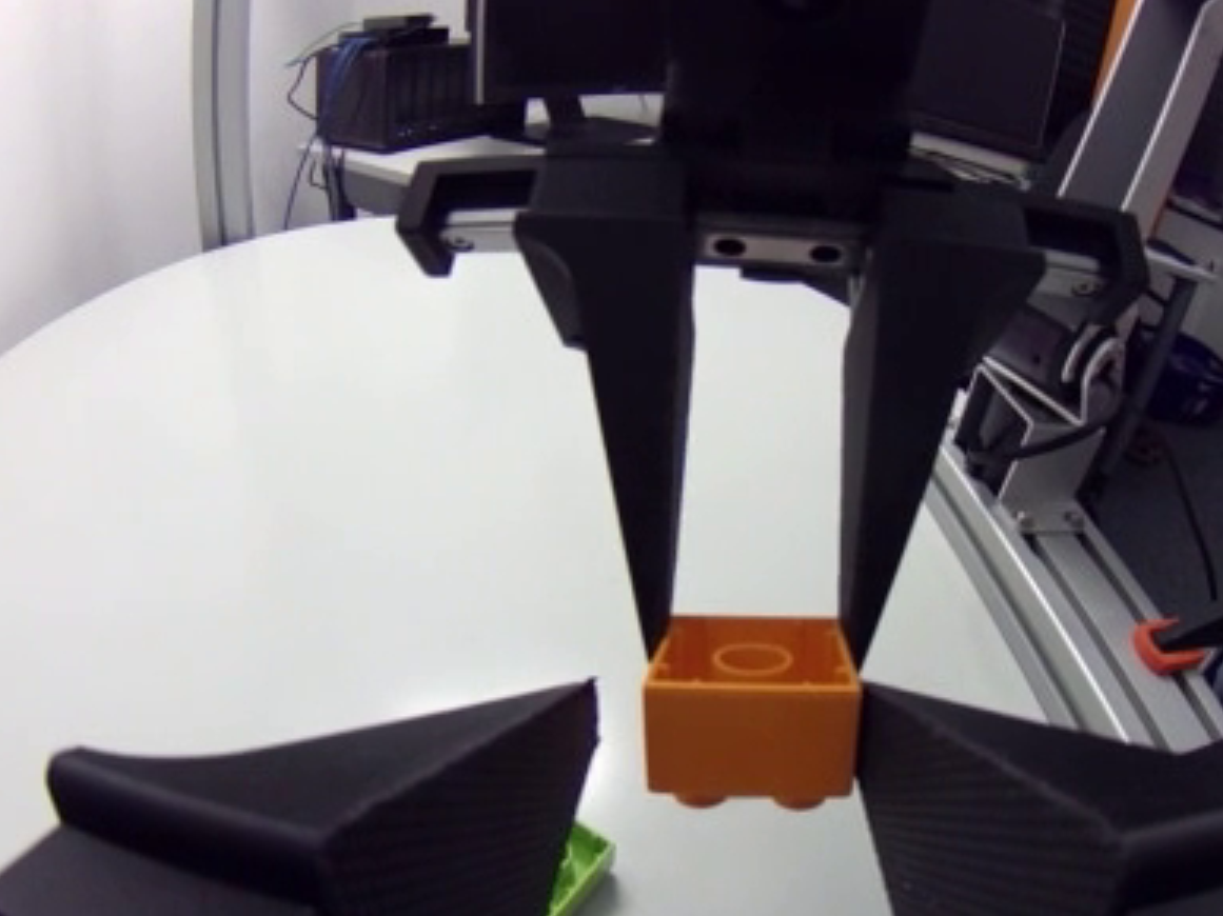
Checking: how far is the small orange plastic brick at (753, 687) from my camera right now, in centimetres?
About 10.2 centimeters.
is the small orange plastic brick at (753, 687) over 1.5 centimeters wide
Yes.
